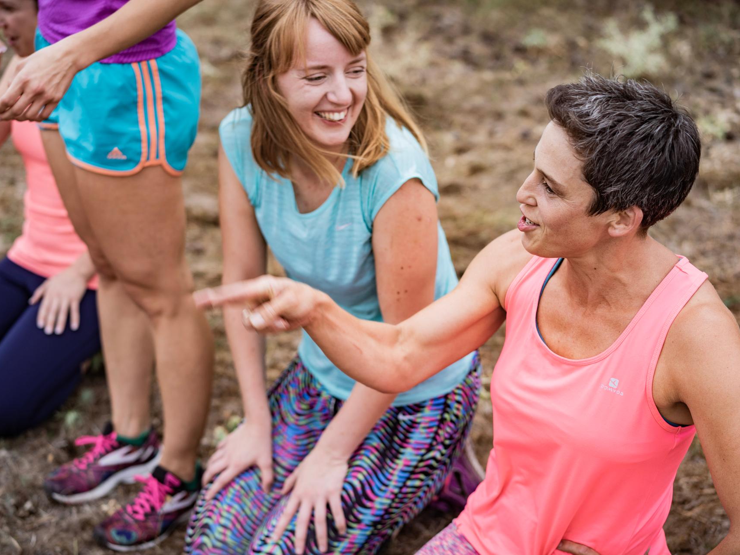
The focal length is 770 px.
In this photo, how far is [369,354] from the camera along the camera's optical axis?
5.19ft

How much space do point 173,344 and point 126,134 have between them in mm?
666

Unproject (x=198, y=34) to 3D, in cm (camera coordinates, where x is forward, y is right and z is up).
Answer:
(564, -126, 179)

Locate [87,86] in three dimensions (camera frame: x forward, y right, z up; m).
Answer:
(1.96, -0.72, 0.49)

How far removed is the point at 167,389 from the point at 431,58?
11.3ft

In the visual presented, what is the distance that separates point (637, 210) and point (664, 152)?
0.11m

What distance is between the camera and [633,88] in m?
1.38

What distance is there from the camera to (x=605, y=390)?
57.8 inches

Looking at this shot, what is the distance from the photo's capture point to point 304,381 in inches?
90.7

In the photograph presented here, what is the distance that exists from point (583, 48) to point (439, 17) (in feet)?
3.63

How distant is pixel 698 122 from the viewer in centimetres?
421

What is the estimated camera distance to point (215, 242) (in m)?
3.83

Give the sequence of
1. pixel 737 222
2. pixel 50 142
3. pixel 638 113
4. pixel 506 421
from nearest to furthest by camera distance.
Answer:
pixel 638 113, pixel 506 421, pixel 50 142, pixel 737 222

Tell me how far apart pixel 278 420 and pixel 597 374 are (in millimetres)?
1133

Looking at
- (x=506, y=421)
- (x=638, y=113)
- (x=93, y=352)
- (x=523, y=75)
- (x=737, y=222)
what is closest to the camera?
(x=638, y=113)

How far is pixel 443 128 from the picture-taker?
452 cm

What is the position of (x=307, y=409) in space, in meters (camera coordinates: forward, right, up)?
(2.27, -0.18, -0.39)

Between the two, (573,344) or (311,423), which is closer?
(573,344)

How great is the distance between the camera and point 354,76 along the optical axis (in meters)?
1.90

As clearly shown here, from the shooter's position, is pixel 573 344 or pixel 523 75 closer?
pixel 573 344

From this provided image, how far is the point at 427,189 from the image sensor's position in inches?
75.4

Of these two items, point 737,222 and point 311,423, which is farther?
point 737,222

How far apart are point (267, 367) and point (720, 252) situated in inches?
80.4
